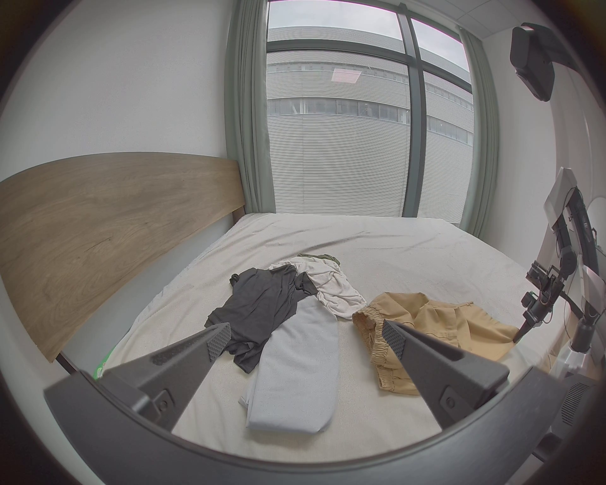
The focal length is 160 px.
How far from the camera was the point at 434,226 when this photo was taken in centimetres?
111.9

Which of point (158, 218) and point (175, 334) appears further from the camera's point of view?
point (158, 218)

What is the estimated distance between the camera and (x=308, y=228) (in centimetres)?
103.7

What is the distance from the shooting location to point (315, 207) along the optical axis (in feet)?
4.943

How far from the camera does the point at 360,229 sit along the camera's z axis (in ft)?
3.417

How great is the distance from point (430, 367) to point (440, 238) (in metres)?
1.221

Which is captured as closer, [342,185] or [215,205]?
[215,205]

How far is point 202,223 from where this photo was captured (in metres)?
0.780

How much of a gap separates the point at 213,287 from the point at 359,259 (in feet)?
1.924

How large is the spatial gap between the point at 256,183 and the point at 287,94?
34.26 inches

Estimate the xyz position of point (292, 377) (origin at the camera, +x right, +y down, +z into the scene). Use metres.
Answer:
(-0.018, 0.248, 0.248)

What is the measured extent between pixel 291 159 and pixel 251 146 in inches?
14.52

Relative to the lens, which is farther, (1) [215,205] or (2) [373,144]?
(2) [373,144]

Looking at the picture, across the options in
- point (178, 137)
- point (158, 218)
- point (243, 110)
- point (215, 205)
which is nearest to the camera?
point (158, 218)

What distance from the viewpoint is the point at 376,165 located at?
1363mm

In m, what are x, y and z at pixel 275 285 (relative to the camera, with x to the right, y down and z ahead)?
(-0.083, 0.129, 0.487)

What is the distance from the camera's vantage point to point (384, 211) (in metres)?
1.521

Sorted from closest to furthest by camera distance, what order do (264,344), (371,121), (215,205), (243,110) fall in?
(264,344) → (215,205) → (243,110) → (371,121)

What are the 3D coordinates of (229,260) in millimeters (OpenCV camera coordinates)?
(-313, 77, 666)

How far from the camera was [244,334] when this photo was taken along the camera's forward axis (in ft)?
1.045

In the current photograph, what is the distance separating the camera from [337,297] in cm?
45.7

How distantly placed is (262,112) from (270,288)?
1293 millimetres

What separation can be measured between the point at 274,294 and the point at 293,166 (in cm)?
124.7
